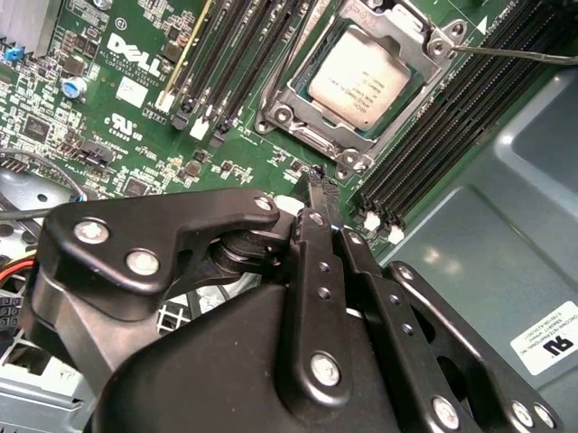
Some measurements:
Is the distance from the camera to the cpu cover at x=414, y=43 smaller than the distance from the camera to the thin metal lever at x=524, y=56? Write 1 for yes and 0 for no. 0
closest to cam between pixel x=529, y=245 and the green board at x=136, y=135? pixel x=529, y=245
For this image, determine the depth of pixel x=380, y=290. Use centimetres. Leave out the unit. 9.5
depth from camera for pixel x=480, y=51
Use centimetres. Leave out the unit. 16.0
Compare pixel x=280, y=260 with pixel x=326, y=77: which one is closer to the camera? pixel x=280, y=260
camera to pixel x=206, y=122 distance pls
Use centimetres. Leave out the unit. 17.9
